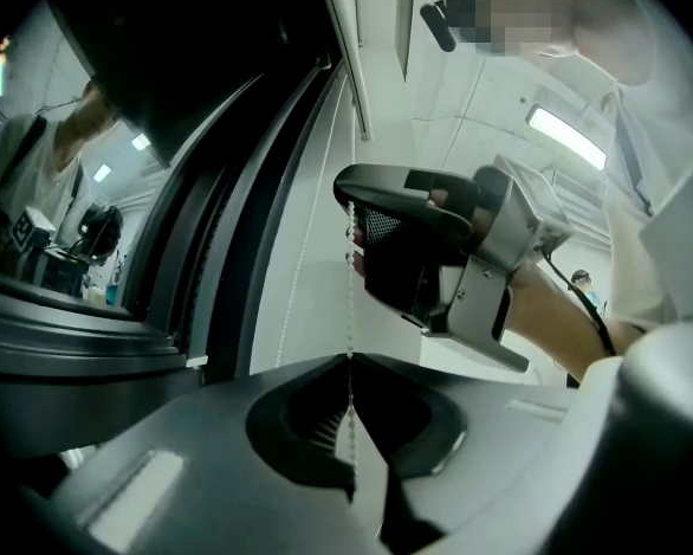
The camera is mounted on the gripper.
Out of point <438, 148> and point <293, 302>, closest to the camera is point <293, 302>.
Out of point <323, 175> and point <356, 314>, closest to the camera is point <356, 314>.
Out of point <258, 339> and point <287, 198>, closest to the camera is point <258, 339>.
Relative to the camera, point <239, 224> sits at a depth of 0.23 m.
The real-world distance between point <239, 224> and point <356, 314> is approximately 0.21 m.
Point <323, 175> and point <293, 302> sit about 0.22 m from each other.
